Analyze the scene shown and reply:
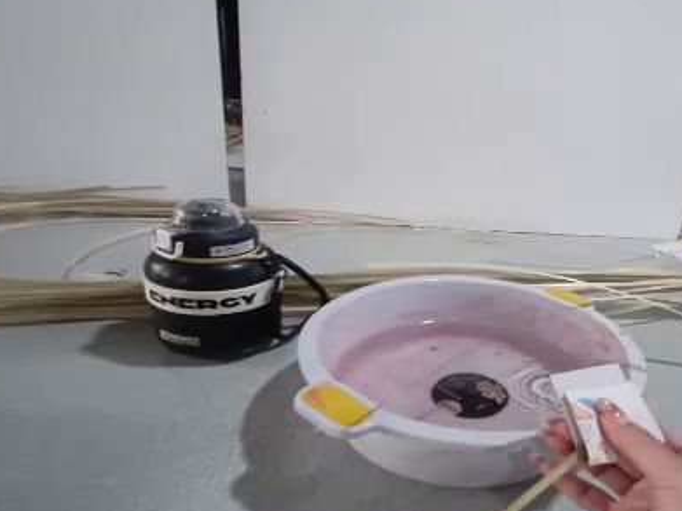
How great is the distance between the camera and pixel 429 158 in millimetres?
946

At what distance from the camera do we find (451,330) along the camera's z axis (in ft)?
1.959

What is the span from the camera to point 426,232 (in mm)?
997

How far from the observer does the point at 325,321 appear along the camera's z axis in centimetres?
47.6

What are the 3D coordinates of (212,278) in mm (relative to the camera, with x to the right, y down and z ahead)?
(-109, 29, 556)

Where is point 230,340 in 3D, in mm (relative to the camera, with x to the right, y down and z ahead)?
(-100, 111, 590)

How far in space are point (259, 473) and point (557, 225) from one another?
0.780m

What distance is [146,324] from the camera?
0.660 m

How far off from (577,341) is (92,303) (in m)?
0.497

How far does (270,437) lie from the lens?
1.567 feet

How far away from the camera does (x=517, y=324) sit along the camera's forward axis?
21.41 inches

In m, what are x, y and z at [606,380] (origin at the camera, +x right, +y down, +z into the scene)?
(0.154, 0.098, 0.292)

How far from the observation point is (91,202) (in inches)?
38.00

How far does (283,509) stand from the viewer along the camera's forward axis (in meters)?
0.402
